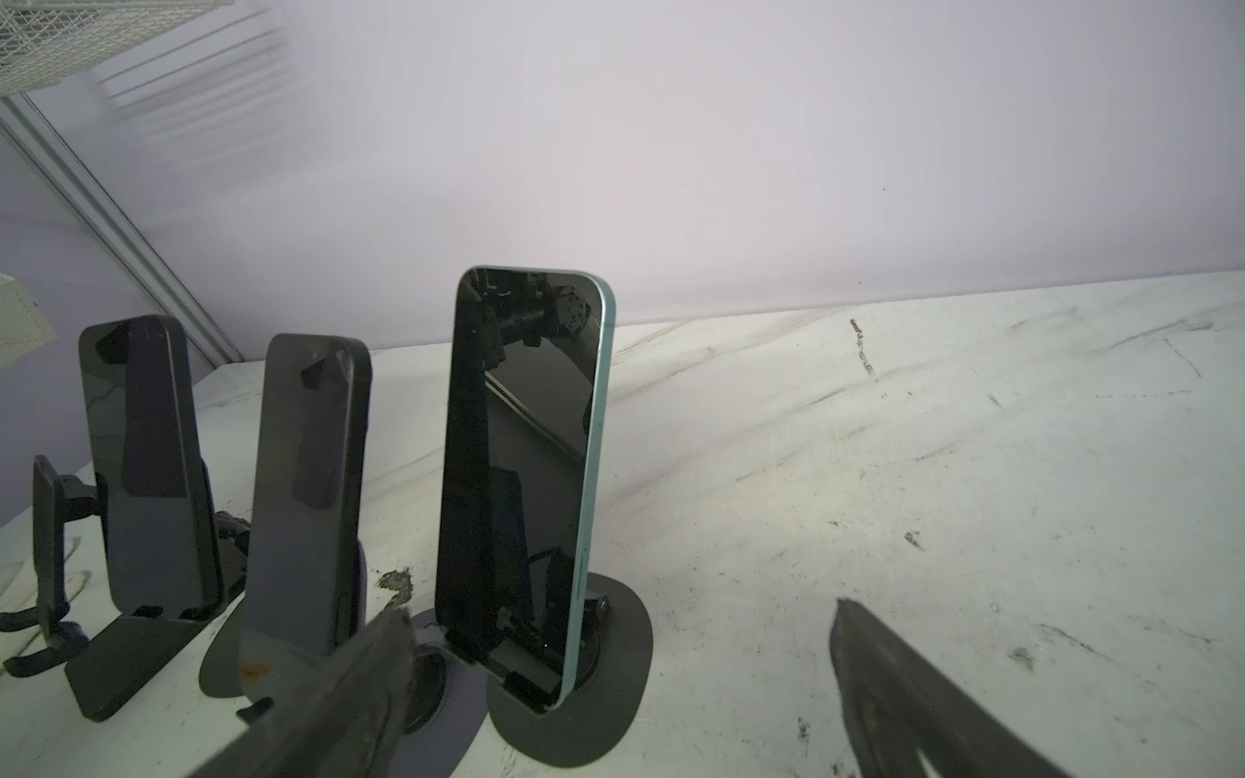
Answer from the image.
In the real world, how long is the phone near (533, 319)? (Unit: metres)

0.144 m

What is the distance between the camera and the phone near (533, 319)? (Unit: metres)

0.153 m

